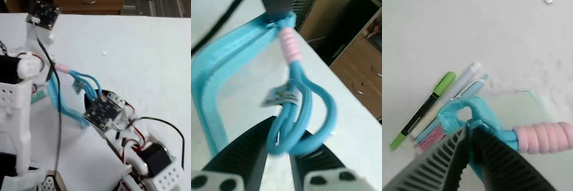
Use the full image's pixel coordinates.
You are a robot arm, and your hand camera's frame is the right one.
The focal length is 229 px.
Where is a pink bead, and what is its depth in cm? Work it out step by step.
Position in the image: (546, 136)
Endpoints: (544, 123), (547, 152)
Span in pixels = √((547 − 544)² + (152 − 123)²) = 29 px
Real span ≈ 1.6 cm
Depth = focal length × real span ÷ span in pixels = 229 × 1.6 ÷ 29 = 12.6 cm
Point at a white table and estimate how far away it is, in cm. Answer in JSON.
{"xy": [396, 24], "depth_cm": 35.2}
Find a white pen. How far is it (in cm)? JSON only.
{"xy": [464, 80], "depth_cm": 31.9}
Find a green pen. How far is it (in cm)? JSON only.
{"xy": [423, 108], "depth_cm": 31.6}
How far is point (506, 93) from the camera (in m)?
0.314
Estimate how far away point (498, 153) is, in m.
0.103
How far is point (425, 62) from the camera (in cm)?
33.6
